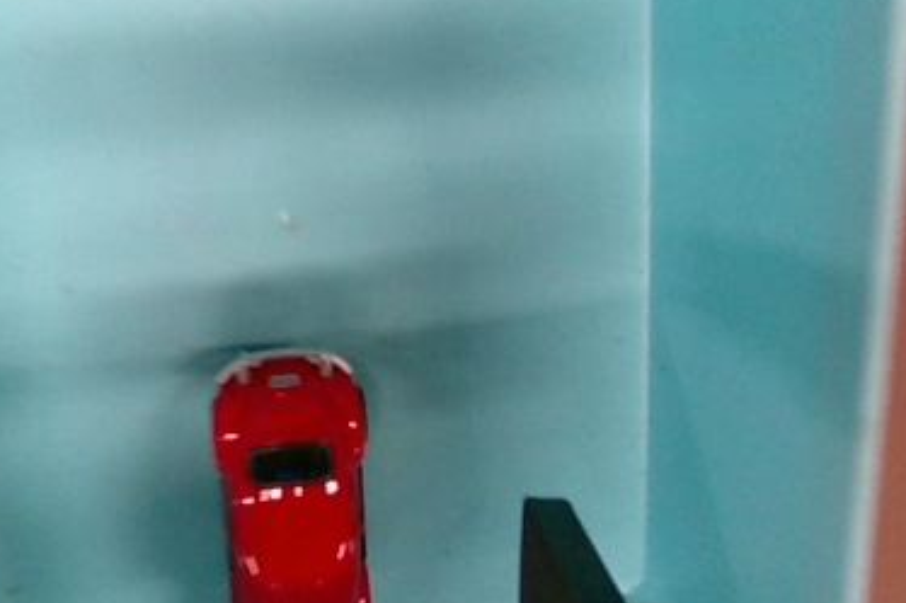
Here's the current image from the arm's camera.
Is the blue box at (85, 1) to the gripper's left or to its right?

Left

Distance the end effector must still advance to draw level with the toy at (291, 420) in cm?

Approximately 9.5 centimeters

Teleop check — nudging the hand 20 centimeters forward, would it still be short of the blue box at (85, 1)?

No

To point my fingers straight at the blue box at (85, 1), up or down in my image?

Up

